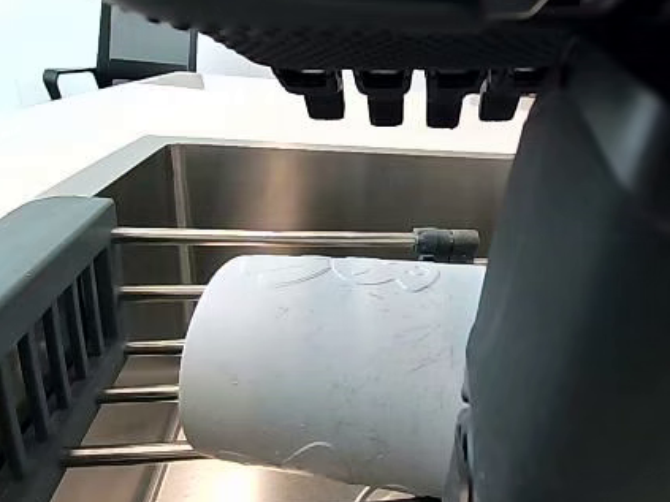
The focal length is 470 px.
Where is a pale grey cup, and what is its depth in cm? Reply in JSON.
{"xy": [331, 371], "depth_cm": 12.2}
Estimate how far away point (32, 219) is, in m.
0.154
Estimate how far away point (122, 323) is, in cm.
17.4
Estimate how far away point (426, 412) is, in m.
0.124
